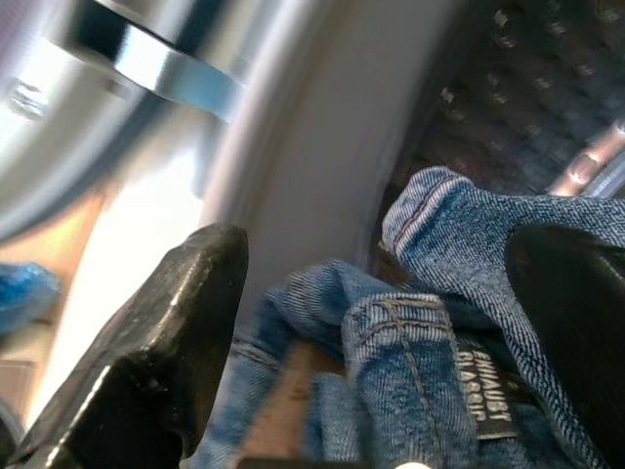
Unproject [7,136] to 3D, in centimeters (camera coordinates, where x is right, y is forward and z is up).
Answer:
(-12.0, 15.2, 3.6)

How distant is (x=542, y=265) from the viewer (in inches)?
3.40

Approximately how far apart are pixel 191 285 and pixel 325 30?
12.9 centimetres

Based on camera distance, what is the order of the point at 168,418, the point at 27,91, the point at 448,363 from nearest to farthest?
the point at 168,418 → the point at 448,363 → the point at 27,91

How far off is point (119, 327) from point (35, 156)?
134mm

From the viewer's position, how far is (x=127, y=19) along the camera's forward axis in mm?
139

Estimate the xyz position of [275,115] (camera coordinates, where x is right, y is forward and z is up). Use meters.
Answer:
(-0.016, 0.159, 0.045)

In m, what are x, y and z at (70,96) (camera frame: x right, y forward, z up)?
(-0.094, 0.150, 0.051)

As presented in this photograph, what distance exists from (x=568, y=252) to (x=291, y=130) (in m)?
0.119

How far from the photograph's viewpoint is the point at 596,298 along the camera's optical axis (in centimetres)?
7.0

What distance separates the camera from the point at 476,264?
0.374ft

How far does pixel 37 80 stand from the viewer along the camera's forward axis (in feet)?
0.479

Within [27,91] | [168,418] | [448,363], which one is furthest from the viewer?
[27,91]

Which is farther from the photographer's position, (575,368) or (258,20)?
(258,20)

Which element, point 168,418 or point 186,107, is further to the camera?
point 186,107

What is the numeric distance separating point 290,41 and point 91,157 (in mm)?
96

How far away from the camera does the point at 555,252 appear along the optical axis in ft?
0.269

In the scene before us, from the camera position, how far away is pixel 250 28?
6.15 inches

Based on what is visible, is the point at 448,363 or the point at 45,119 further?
the point at 45,119

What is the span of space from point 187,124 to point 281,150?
1.85 inches

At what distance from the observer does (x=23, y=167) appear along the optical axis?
6.23 inches

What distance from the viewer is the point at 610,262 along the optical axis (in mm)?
70

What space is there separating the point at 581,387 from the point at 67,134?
0.183m
